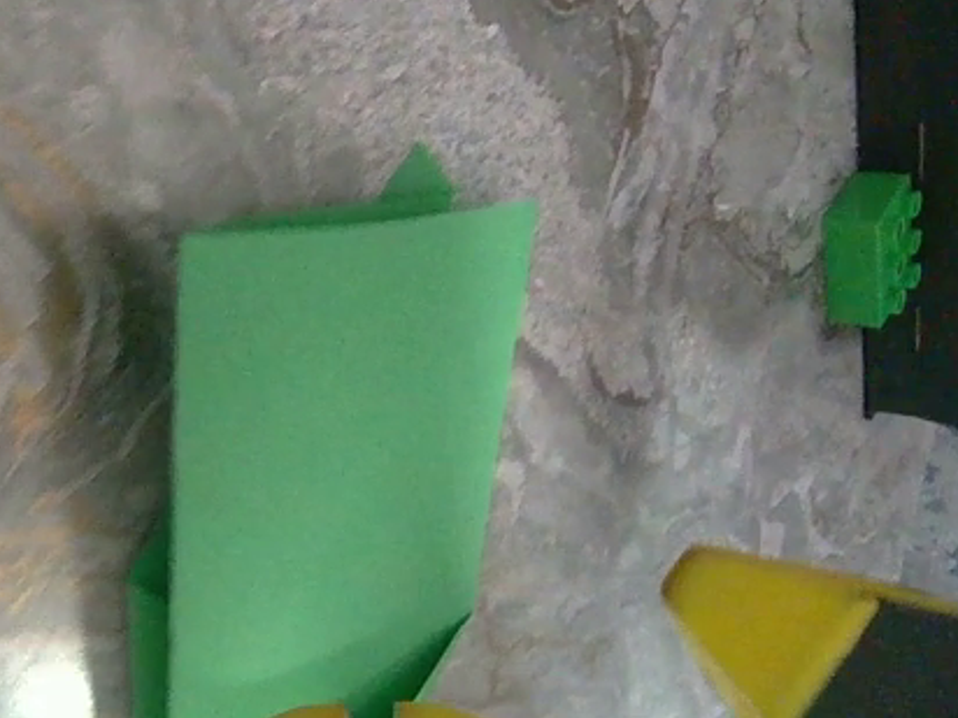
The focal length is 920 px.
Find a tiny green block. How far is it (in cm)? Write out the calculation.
Location: (873, 238)
Edges: (871, 173), (871, 326)
Apparent span = 326 - 173 = 153 px
True span: about 5.7 cm
Distance from the camera = focal length * true span / apparent span = 920 * 5.7 / 153 = 34.3 cm
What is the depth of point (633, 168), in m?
0.234
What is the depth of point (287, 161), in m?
0.156
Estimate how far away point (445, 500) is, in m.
0.197
